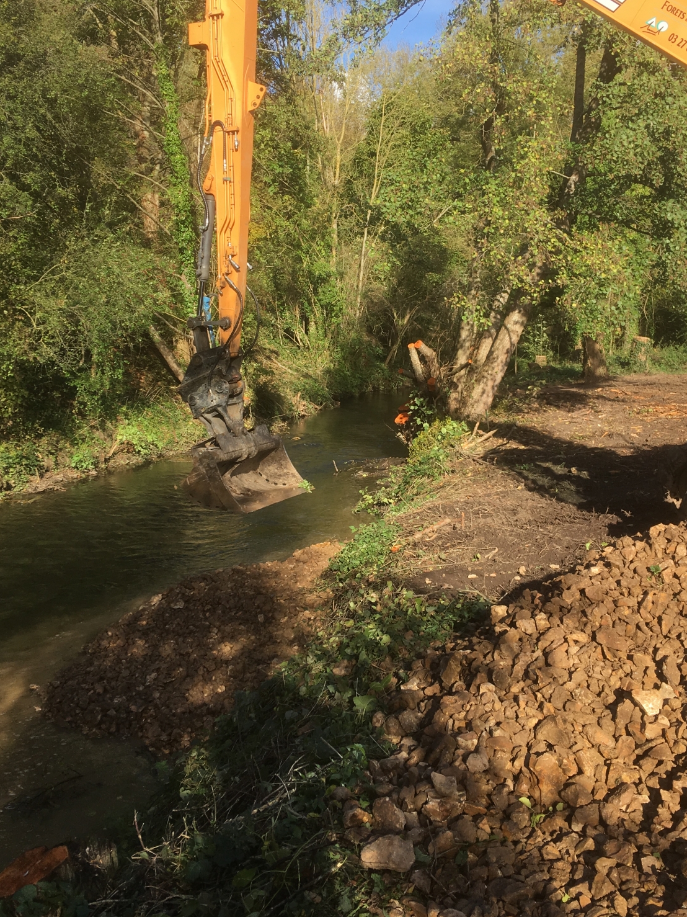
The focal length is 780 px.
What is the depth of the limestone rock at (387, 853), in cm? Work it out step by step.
Opposite edges: (360, 853), (414, 853)
True size ≈ 21.5 cm
Apparent size = 414 − 360 = 54 px
Depth = focal length × true size / apparent size = 780 × 21.5 / 54 = 310.6 cm
